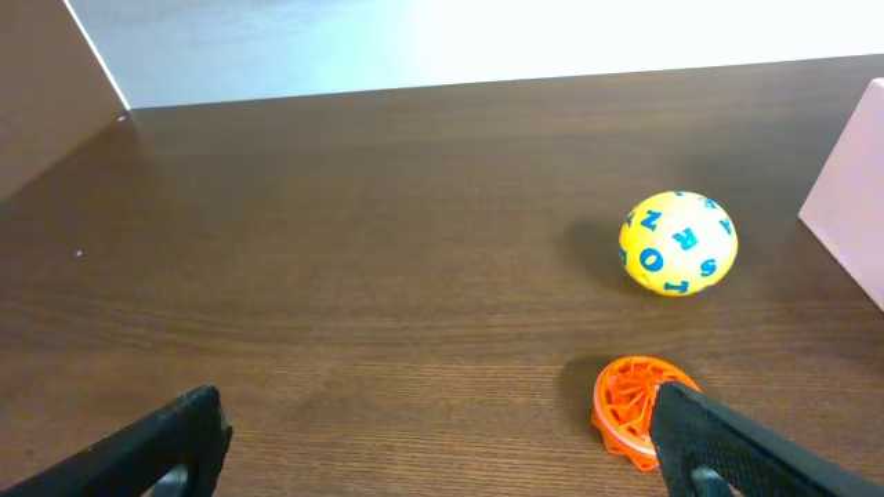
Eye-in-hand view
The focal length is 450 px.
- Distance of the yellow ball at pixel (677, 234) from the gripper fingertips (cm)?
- roughly 21.1 cm
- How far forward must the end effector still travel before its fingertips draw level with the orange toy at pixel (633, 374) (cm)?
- roughly 10.6 cm
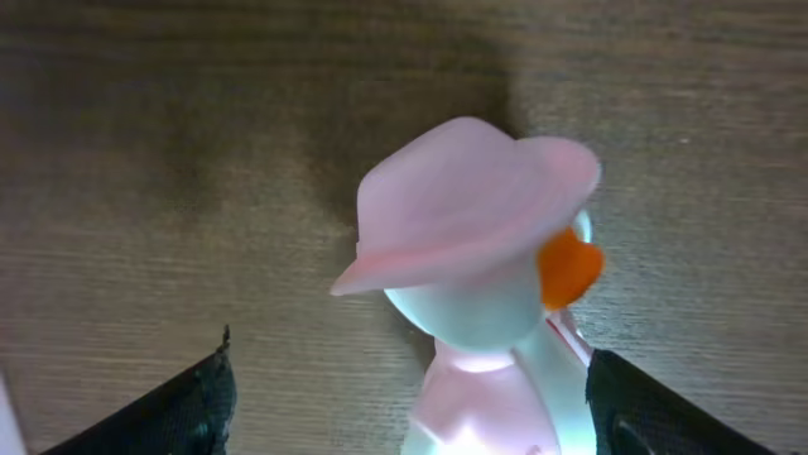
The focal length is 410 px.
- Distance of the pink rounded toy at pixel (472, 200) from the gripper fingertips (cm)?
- roughly 4.4 cm
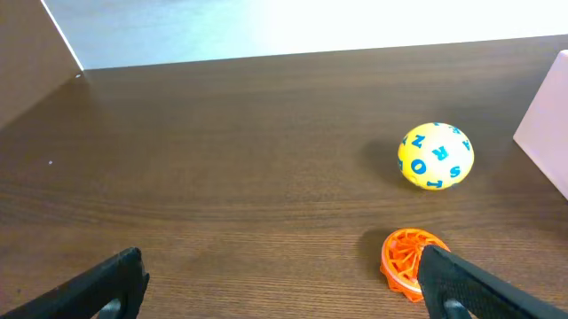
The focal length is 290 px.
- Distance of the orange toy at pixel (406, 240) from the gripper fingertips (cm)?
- roughly 16.6 cm
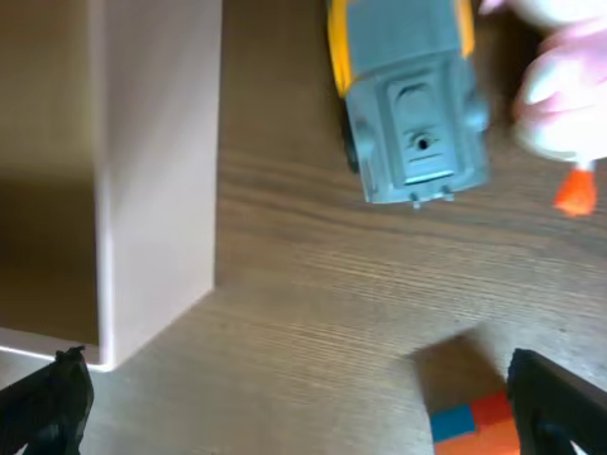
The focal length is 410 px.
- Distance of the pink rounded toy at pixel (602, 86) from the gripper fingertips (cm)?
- roughly 16.0 cm
